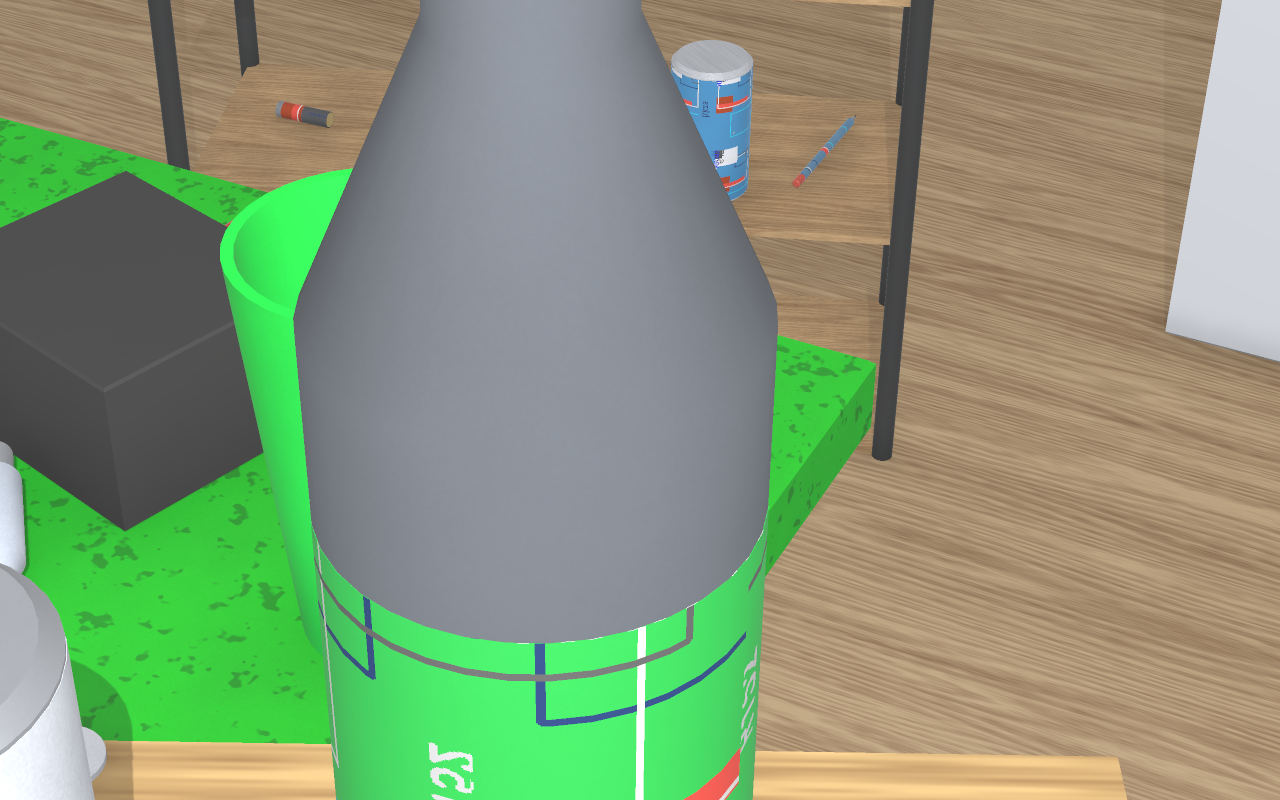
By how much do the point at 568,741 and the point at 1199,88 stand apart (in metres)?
2.308

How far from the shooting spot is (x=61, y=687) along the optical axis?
39.5cm

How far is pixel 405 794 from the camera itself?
382 millimetres

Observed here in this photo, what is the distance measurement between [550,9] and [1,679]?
15.5 centimetres

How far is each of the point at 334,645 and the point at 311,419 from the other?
0.045 metres

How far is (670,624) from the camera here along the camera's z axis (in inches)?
14.19

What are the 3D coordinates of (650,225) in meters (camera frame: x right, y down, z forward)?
(0.002, -0.025, 0.332)

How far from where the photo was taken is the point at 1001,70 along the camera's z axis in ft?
8.469

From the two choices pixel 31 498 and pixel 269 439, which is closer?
pixel 269 439

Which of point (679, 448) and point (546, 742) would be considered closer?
point (679, 448)

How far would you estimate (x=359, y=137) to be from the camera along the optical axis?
78.58 inches

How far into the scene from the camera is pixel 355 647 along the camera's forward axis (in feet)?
1.222

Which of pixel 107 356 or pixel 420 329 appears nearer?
pixel 420 329

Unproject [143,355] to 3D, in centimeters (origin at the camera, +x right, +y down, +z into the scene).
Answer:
(-12.9, -1.2, 60.2)

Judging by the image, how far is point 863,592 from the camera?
72.83 inches

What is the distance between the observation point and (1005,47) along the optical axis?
2627mm

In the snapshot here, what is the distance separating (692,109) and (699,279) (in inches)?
60.34

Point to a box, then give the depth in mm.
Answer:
(121,350), 604 mm
